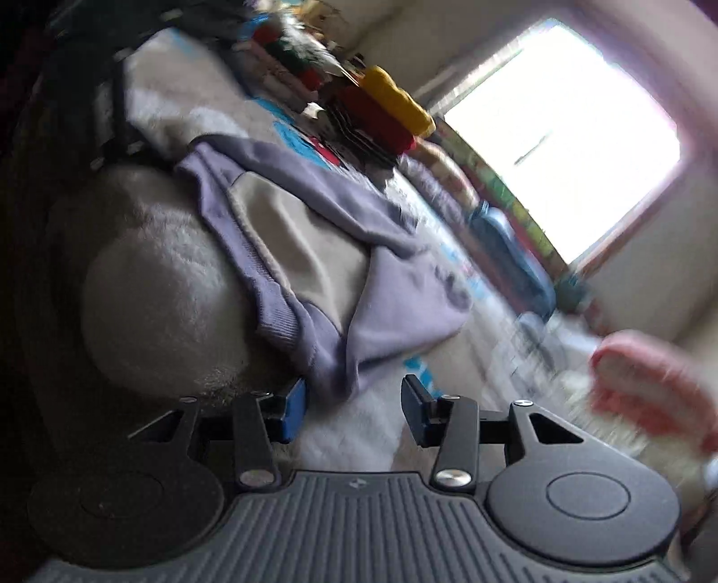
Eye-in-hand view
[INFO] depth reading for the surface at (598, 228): 157 cm.
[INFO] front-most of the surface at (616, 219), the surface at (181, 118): The surface at (181, 118).
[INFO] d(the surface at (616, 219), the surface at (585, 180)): 30 cm.
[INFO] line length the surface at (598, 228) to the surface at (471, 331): 178 cm.
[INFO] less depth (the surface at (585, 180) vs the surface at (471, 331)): The surface at (471, 331).
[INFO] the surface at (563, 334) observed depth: 122 cm.
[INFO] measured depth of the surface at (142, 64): 23 cm.
